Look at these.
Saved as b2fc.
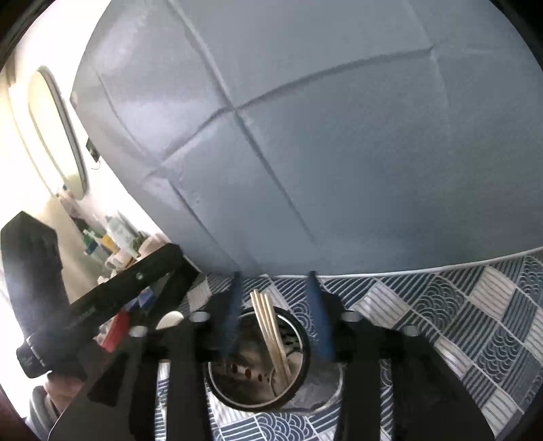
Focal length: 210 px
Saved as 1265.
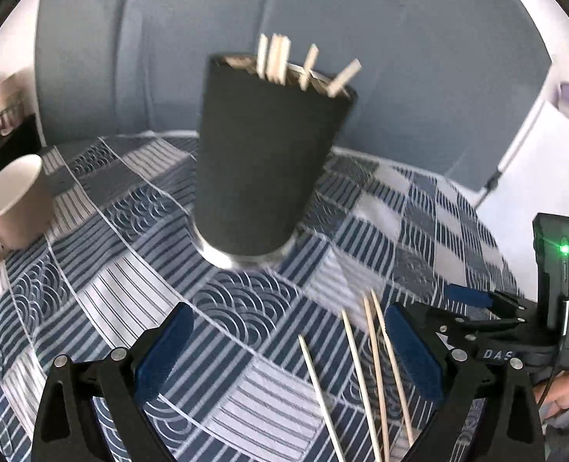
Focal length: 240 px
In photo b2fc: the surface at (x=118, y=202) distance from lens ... 482 mm
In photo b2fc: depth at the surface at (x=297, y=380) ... 126 mm
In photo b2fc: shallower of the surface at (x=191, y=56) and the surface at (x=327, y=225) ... The surface at (x=191, y=56)
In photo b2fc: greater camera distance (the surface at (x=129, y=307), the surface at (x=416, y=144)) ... The surface at (x=129, y=307)
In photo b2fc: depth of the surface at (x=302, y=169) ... 224 mm
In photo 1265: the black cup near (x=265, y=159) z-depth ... 140 mm
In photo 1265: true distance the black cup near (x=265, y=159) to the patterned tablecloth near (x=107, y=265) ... 171 mm
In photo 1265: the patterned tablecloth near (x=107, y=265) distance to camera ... 173 mm
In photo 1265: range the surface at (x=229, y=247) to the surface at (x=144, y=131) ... 275 mm
